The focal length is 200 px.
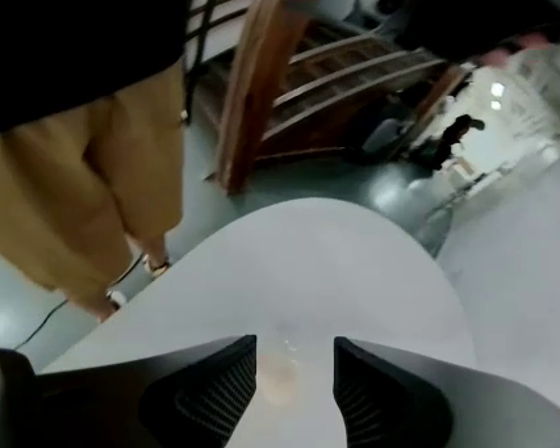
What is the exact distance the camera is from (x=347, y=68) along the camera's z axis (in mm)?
978

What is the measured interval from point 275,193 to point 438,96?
220.9 centimetres

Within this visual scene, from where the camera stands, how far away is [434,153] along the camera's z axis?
9.144 feet

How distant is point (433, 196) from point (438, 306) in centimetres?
306.1

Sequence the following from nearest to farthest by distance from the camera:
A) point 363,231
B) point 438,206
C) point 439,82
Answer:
1. point 363,231
2. point 439,82
3. point 438,206

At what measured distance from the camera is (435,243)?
190.9 centimetres

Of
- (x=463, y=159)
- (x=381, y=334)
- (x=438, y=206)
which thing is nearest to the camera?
(x=381, y=334)

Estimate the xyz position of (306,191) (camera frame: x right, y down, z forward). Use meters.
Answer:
(0.208, -0.260, 1.547)

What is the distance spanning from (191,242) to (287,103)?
3.011 feet

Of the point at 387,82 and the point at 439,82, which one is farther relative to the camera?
the point at 439,82

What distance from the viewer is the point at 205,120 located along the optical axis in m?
1.483

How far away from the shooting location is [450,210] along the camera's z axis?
2620 millimetres

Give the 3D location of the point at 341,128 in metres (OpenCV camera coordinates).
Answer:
(0.506, -0.826, 1.582)

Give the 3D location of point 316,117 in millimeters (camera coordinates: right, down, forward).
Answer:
(238, -737, 1289)

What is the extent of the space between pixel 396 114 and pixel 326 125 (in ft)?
2.569

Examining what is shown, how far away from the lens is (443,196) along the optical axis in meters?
2.785

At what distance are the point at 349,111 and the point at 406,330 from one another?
63.77 inches

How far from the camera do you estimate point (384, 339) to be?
0.723 feet

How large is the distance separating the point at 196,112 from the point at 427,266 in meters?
1.801

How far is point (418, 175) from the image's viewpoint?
2.592 m

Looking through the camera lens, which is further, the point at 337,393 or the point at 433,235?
the point at 433,235

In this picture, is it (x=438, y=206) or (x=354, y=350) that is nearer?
(x=354, y=350)

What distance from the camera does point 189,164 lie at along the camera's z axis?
1.292 metres
